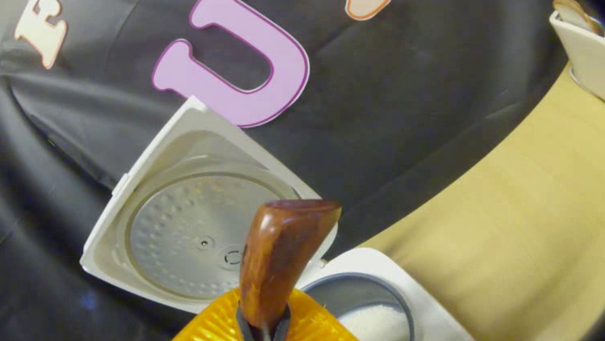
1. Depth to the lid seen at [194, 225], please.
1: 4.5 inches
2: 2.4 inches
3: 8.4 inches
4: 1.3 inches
3
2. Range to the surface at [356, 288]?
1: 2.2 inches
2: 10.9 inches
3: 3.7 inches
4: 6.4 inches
2
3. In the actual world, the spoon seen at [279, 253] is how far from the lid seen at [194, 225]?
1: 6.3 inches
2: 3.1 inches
1
